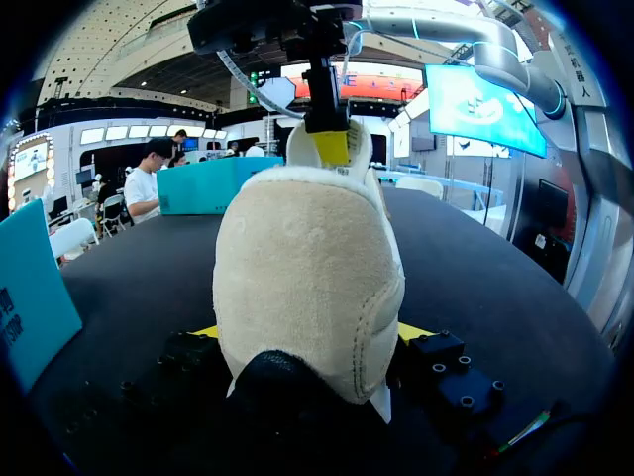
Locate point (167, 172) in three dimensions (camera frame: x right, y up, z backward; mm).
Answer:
(-413, 199, -458)

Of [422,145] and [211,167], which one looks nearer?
[211,167]

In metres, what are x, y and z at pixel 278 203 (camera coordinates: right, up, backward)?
(-0.010, 0.011, -0.058)

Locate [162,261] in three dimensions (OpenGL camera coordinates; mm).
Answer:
(-226, -27, -252)

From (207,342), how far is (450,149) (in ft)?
18.09

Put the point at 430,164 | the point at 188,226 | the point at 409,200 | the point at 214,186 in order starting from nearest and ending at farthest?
the point at 188,226
the point at 214,186
the point at 409,200
the point at 430,164

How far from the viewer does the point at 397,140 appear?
5.92m

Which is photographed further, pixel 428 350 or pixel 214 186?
pixel 214 186

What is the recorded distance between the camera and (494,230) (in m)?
1.40

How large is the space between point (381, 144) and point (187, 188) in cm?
700.0

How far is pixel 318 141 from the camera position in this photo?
0.15 m

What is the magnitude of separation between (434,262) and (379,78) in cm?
708.6

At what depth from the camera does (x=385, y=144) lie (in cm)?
619.9

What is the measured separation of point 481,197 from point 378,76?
5.24 metres

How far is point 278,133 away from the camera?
6219 millimetres

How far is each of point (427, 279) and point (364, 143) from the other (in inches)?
6.61

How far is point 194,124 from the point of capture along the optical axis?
5874 millimetres

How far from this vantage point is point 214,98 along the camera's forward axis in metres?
5.94

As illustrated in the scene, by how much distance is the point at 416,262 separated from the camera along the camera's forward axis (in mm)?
260

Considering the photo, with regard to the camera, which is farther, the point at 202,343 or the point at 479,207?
the point at 479,207

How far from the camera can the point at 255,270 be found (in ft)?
0.19

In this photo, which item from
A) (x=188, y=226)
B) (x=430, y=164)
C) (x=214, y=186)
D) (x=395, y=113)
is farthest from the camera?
(x=395, y=113)

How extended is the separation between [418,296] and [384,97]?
23.377 feet
